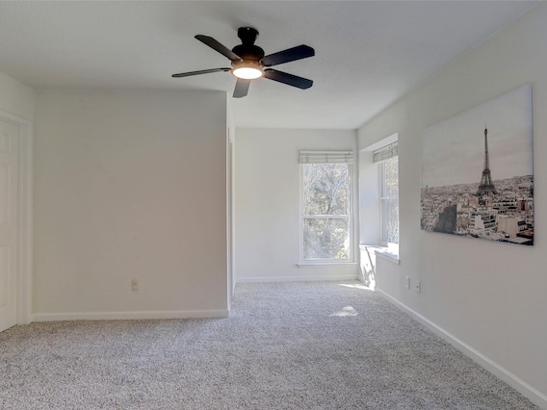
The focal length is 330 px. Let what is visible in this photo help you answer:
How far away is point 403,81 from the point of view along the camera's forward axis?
321 centimetres

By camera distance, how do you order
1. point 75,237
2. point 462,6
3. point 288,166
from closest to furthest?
point 462,6, point 75,237, point 288,166

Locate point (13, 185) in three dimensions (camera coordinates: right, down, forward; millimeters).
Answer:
(-2575, -196, 3412)

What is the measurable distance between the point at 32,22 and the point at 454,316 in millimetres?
3816

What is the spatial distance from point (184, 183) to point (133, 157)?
1.99ft

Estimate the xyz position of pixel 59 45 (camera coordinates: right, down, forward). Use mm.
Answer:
(-1616, -1205, 2591)

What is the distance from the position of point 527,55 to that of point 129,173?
354 centimetres

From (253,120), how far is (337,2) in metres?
2.87

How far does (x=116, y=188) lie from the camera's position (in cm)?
361

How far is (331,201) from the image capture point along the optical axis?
538 centimetres

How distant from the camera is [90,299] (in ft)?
11.8

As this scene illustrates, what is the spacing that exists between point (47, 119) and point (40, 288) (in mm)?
1765

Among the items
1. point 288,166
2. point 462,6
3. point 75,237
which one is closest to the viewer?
point 462,6

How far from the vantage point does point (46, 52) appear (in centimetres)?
271

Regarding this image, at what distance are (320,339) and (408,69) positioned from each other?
2523 mm

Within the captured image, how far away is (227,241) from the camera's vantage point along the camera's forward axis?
12.2 ft

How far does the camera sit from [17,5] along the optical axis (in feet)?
6.81

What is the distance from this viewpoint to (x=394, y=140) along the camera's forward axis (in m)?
4.20

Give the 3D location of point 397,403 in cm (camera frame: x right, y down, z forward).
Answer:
(75, 120, 199)

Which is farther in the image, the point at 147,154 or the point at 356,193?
the point at 356,193

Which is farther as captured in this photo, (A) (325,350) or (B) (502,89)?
(A) (325,350)

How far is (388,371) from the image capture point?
237 centimetres

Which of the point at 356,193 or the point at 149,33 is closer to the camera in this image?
the point at 149,33
